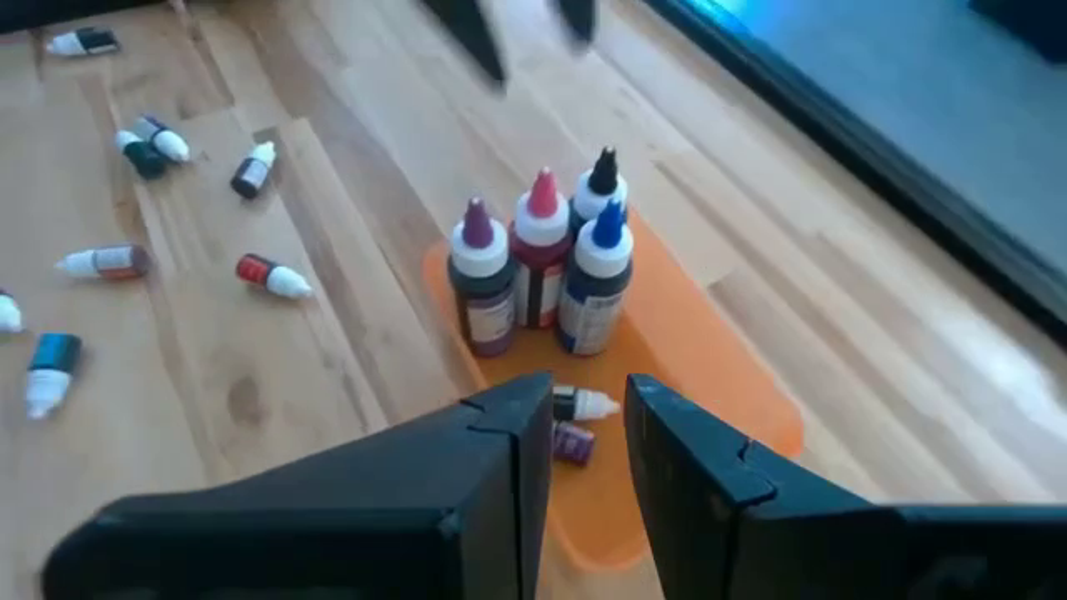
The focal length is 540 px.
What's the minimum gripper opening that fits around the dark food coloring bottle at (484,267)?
~3.2cm
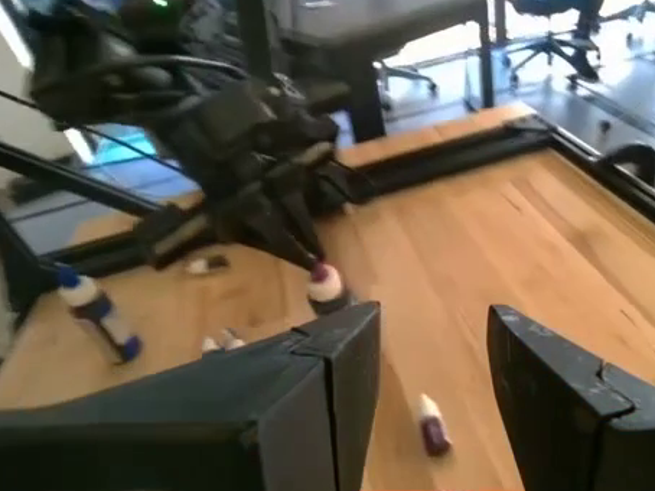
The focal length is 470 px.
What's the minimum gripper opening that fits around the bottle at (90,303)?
~3.4cm
